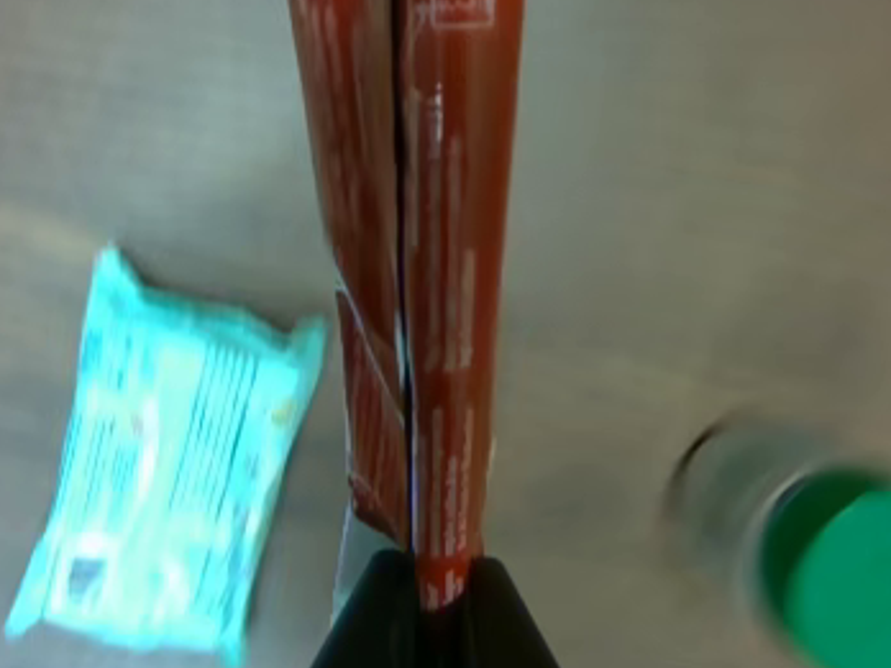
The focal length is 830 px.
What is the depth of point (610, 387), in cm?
31.9
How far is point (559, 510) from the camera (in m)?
0.322
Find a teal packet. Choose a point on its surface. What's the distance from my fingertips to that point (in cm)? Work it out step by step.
Where the fingertips would meet: at (446, 598), depth ≈ 9.5 cm
Teal packet: at (195, 382), depth ≈ 26.6 cm
Forward = object depth − fingertip depth = 26.6 − 9.5 = 17.1 cm
Right of the fingertips ≈ -8.1 cm
Down from the fingertips ≈ -0.6 cm
Distance = √(forward² + right² + down²) = √(17.1² + (-8.1)² + (-0.6)²) = 18.9 cm
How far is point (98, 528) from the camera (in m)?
0.272
